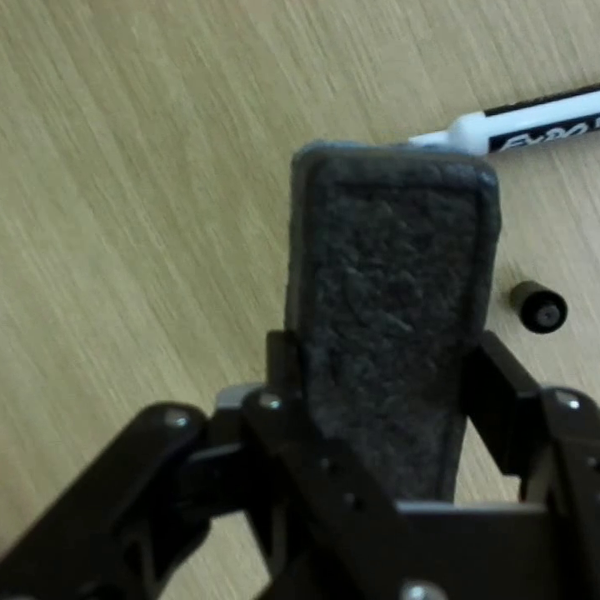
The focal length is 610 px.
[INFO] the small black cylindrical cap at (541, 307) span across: 1 inch
